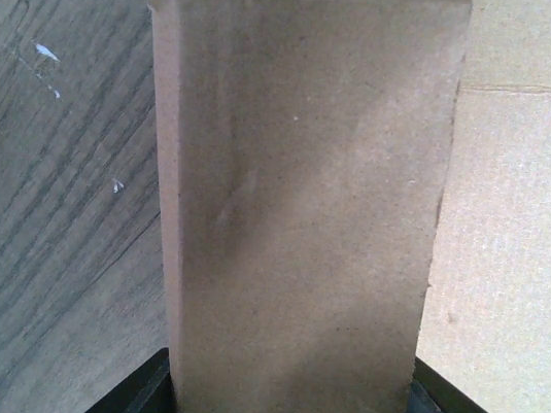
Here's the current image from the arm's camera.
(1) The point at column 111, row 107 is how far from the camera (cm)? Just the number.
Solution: 17.4
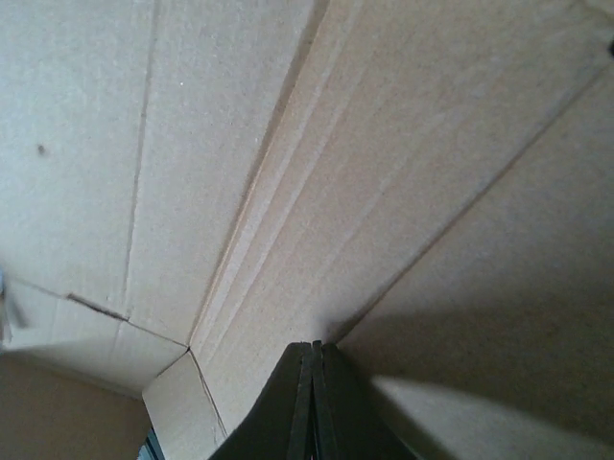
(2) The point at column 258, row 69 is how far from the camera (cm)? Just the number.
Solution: 8.5
